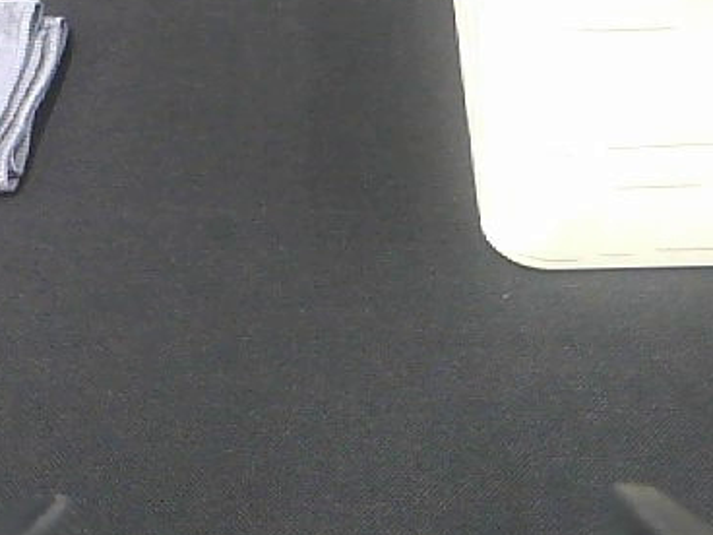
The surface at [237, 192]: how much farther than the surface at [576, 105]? The surface at [237, 192] is more remote from the camera than the surface at [576, 105] by 4.9in.
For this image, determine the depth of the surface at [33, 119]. From where the picture was taken, the surface at [33, 119] is about 21.6in away.
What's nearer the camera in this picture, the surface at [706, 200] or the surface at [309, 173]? Out of the surface at [706, 200] and the surface at [309, 173], closest to the camera is the surface at [706, 200].
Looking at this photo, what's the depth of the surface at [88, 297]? The camera's distance to the surface at [88, 297] comes out to 18.2in.
